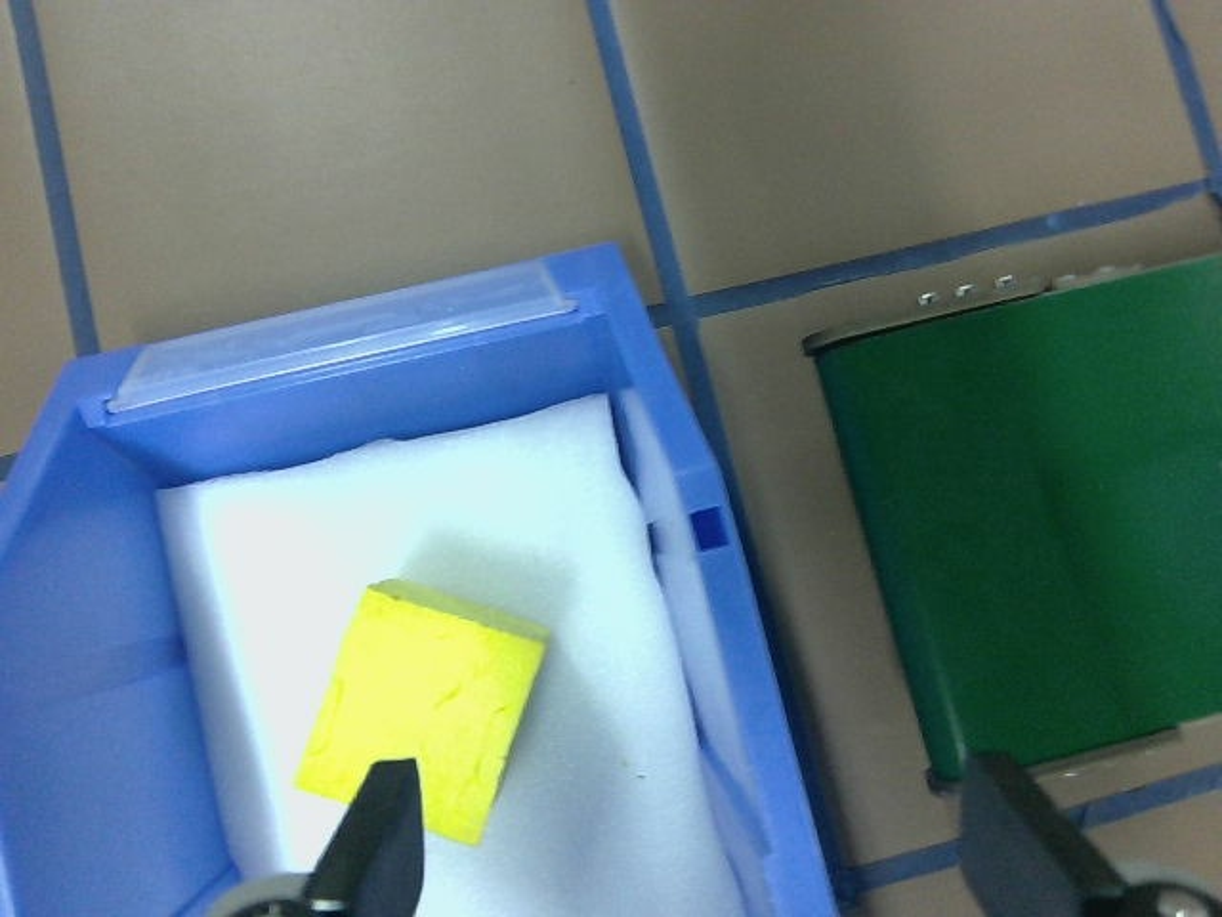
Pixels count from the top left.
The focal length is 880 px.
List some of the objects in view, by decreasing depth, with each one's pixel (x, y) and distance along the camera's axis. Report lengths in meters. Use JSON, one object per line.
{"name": "white foam sheet", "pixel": [602, 807], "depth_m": 0.315}
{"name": "green box", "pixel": [1037, 482], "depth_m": 0.291}
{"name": "yellow sponge block", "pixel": [440, 681], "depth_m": 0.258}
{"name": "blue plastic bin", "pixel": [107, 801], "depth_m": 0.252}

